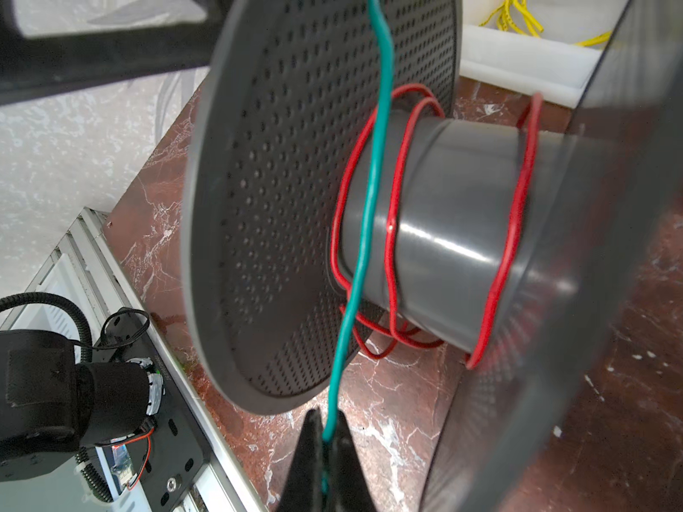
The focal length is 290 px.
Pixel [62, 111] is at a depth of 35.8 cm.
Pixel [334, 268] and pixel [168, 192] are 35.0 cm apart.
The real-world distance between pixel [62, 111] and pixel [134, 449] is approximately 40.7 cm.
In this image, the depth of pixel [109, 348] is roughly 28.8 cm.
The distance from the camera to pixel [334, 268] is 10.9 cm.
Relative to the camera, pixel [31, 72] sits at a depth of 6.4 cm.
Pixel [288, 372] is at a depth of 11.4 cm.
